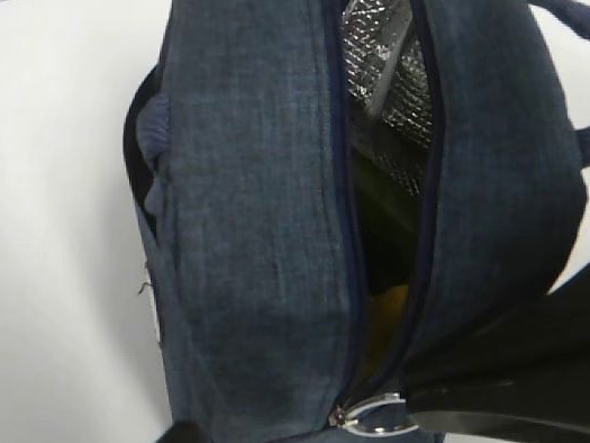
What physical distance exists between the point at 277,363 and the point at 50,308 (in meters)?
0.211

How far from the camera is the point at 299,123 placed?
0.135 m

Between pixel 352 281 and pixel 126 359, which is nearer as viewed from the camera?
pixel 352 281

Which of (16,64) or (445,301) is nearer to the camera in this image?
(445,301)

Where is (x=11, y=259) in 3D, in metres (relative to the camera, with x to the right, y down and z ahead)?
(-0.161, 0.021, 0.319)

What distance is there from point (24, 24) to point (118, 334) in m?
0.261

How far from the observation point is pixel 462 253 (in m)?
0.125

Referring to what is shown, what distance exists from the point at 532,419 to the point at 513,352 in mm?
14

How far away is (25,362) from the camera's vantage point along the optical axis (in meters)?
0.292

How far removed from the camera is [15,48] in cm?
40.2

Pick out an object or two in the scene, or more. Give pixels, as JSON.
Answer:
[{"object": "pear", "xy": [387, 303]}]

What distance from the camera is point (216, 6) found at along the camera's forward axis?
14.2cm

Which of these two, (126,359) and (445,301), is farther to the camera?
(126,359)

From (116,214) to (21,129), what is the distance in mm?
92

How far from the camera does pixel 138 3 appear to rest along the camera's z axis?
445mm

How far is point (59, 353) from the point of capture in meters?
0.296

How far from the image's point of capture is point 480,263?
0.126m

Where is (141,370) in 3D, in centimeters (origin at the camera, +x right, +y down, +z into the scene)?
(-8.1, 7.8, 29.7)
